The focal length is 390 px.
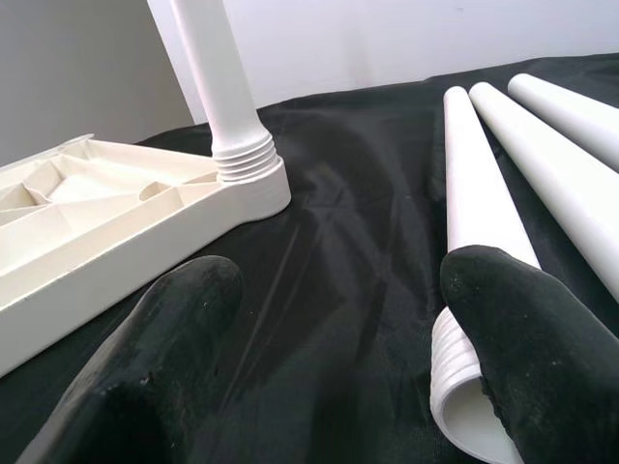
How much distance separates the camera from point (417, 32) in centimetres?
50.7

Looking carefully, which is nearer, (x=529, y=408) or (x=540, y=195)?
(x=529, y=408)

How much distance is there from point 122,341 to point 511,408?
2.64 inches

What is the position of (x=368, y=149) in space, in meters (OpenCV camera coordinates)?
(0.048, -0.063, 0.318)

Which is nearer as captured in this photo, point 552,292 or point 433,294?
point 552,292

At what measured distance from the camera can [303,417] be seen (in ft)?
0.436

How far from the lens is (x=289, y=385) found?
14.5 centimetres

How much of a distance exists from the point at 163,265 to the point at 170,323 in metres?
0.171

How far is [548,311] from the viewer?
0.067m

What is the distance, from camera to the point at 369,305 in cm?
17.1

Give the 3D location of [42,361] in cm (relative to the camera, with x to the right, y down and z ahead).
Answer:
(-12.9, 6.5, 19.1)

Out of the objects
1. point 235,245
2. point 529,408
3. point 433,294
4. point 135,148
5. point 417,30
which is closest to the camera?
point 529,408

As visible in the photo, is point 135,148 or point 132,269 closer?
point 132,269

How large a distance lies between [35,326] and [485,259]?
203mm

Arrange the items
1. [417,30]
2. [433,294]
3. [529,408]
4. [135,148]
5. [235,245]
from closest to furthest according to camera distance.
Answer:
[529,408] → [433,294] → [235,245] → [135,148] → [417,30]

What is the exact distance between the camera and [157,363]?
60 millimetres

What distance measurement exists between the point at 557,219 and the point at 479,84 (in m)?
0.207

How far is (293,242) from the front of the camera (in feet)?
0.769

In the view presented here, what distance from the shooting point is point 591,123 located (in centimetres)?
22.1

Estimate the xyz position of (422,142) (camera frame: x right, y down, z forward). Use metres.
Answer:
(0.090, -0.067, 0.312)

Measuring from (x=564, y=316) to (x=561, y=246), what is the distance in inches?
4.65

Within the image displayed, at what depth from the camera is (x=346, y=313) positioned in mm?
170
